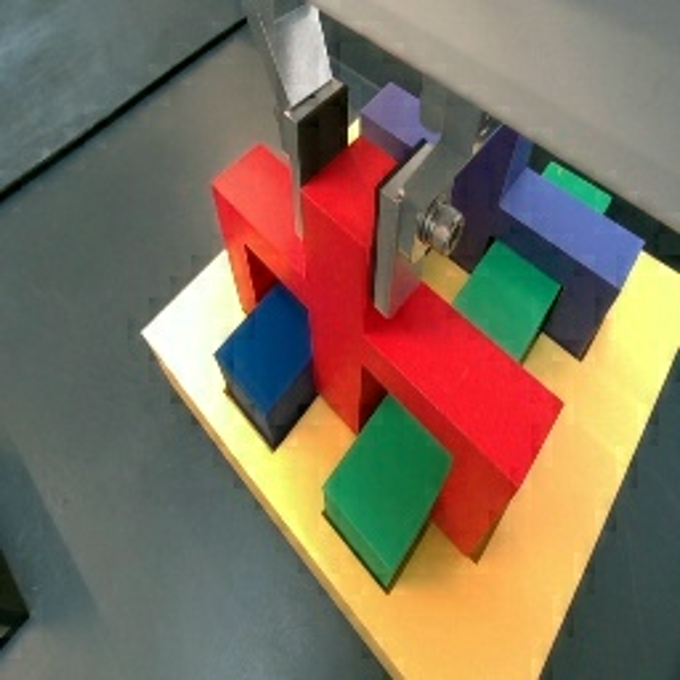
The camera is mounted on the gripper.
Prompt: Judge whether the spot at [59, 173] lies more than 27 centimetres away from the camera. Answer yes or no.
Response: yes

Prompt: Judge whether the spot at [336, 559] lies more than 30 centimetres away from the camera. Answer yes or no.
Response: no

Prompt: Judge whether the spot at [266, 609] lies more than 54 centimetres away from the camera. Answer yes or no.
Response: no

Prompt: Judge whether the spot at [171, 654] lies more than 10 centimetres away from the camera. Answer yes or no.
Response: yes

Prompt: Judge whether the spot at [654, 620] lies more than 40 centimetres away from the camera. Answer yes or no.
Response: no

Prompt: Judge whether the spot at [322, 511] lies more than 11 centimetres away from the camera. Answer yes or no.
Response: yes

